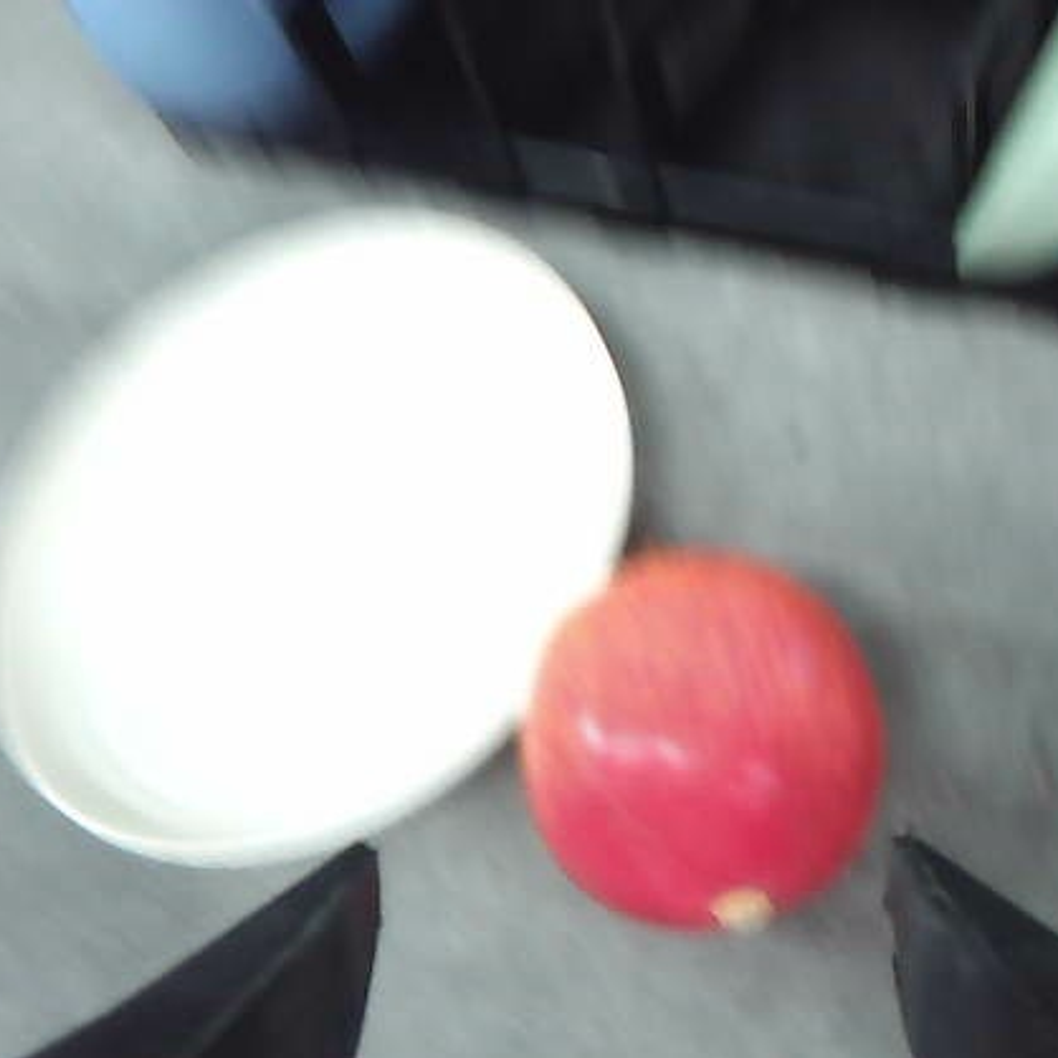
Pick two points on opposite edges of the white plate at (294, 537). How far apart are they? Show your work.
Real size ≈ 20.2 cm
Opposite edges: (106, 837), (498, 234)
Size in pixels = √((498 − 106)² + (837 − 234)²) = 719 px
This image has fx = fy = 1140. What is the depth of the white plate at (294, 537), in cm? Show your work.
Depth = focal length × real size ÷ size in pixels = 1140 × 20.2 ÷ 719 = 32.0 cm
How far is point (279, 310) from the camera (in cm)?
37.7
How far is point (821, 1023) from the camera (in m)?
0.252
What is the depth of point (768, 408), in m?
0.322
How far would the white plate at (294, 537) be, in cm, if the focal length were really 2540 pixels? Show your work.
Depth = focal length × real size ÷ size in pixels = 2540 × 20.2 ÷ 719 = 71.4 cm
